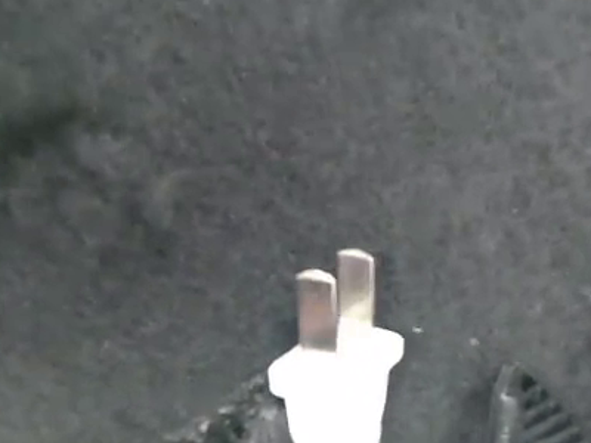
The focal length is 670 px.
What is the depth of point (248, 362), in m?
0.12
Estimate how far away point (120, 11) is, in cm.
9.9
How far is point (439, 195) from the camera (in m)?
0.11
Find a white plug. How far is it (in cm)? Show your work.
Position in the image: (331, 380)
Endpoints: (268, 383), (383, 411)
Span in the image = √((383 - 268)² + (411 - 383)²) = 118 px
Real span ≈ 2.0 cm
Depth = focal length × real span / span in the image = 670 × 2.0 / 118 = 11.4 cm
